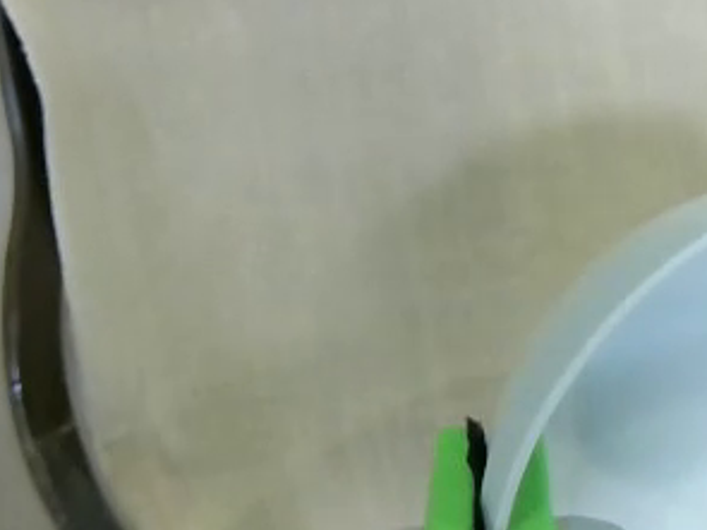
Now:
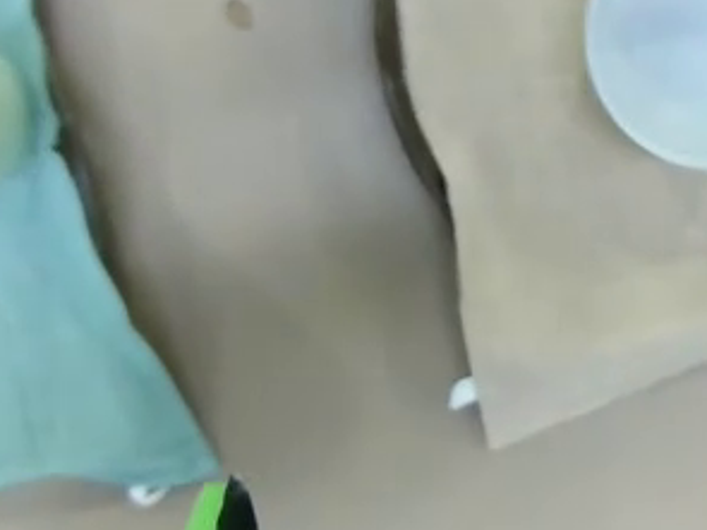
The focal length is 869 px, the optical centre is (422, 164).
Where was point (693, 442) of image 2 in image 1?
out of view
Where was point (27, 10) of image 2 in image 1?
out of view
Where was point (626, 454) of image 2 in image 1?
out of view
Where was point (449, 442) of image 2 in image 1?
out of view
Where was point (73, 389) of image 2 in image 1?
out of view
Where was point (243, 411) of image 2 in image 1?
out of view
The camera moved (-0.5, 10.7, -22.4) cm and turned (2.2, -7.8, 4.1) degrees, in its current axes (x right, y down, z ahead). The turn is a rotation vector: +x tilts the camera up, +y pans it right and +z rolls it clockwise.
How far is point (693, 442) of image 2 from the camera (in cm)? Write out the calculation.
In image 1: out of view, so can't triangulate
Depth by eye ≈ 45.2 cm
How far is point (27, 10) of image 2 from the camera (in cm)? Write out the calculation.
In image 1: out of view, so can't triangulate
Depth by eye ≈ 37.6 cm
